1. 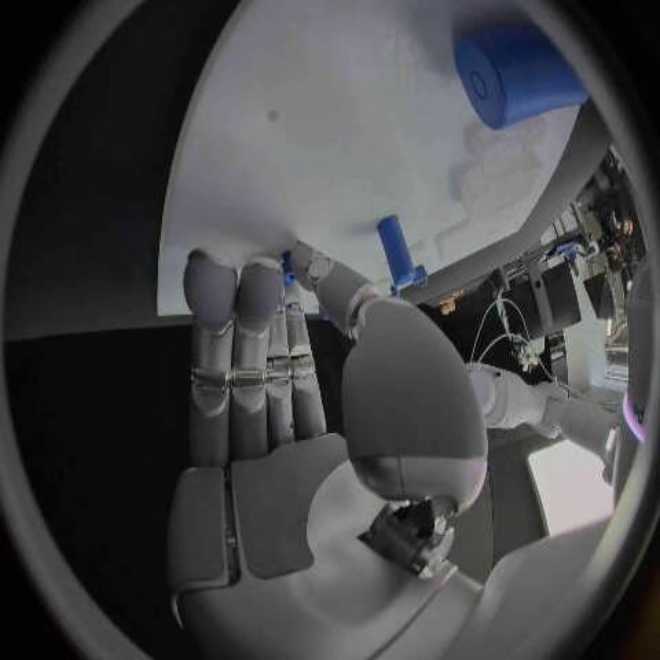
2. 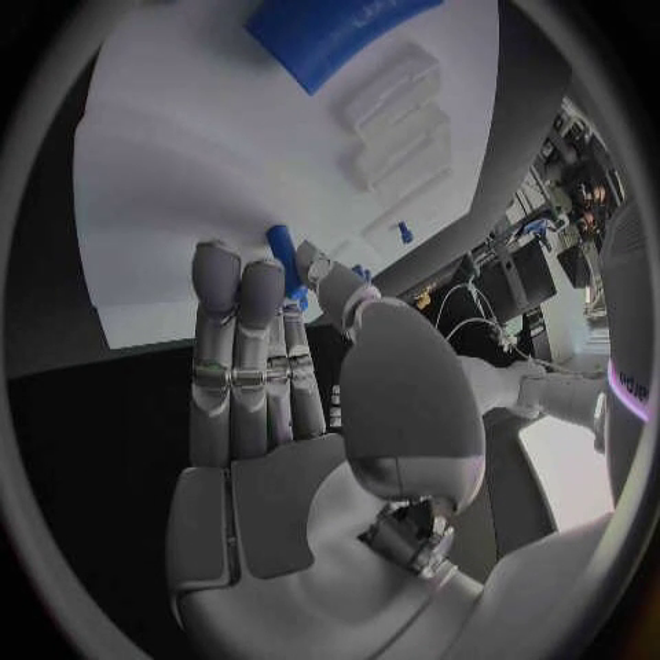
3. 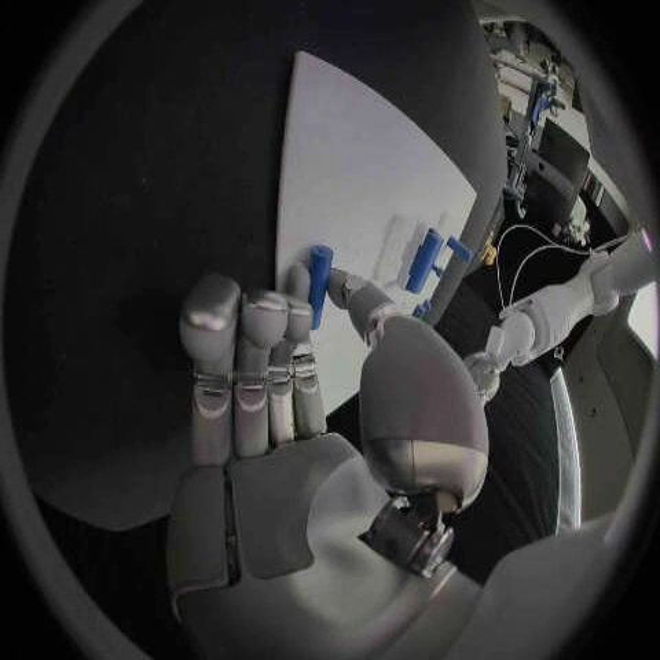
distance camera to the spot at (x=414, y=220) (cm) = 17.2
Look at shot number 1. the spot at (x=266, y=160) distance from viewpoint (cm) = 6.4
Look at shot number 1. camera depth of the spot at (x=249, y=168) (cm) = 6.4
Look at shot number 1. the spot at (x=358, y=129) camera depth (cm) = 6.3
